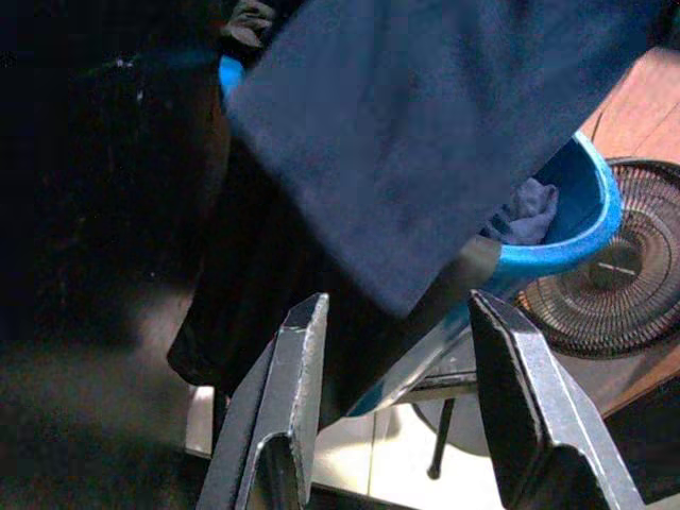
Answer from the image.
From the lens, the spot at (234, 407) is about 3.0 in away.
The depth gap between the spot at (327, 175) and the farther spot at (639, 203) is 17.3 in.
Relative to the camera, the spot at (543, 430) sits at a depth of 2.7 in.
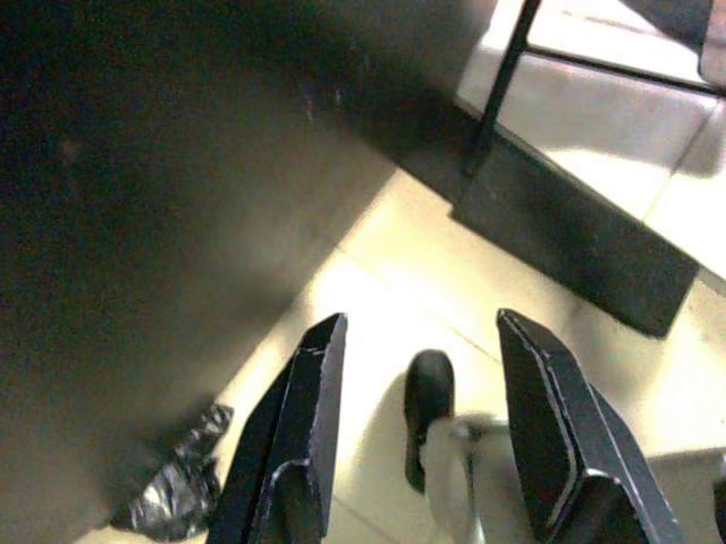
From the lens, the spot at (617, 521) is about 2.7 in away.
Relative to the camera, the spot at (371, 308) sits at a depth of 26.8 in.
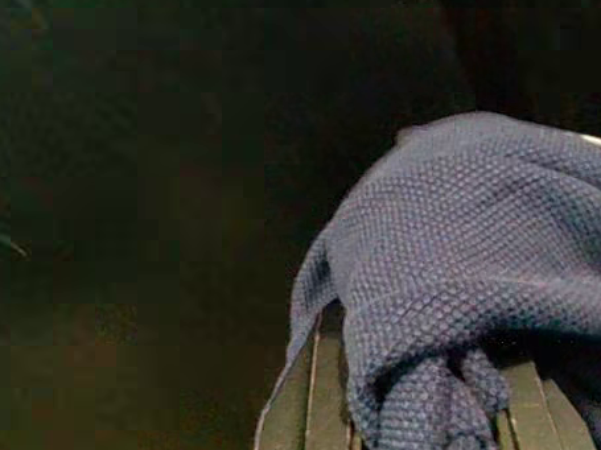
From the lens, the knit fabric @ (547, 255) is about 2.9 in away.
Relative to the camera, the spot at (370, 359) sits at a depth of 2.5 in.
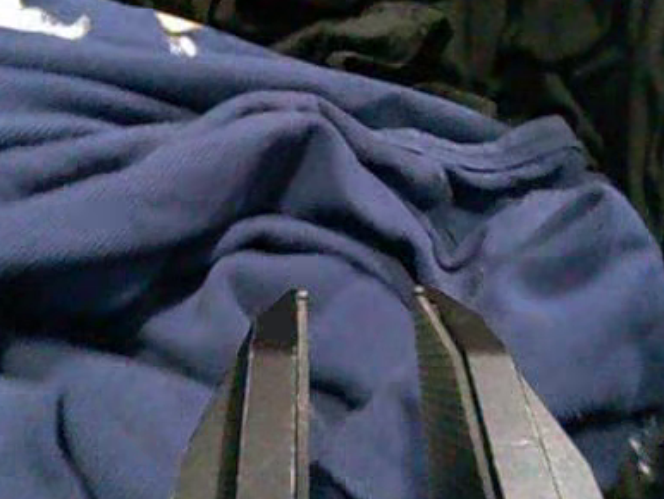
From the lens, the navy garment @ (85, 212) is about 5.4 in away.
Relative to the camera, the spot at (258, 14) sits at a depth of 8.4 in.
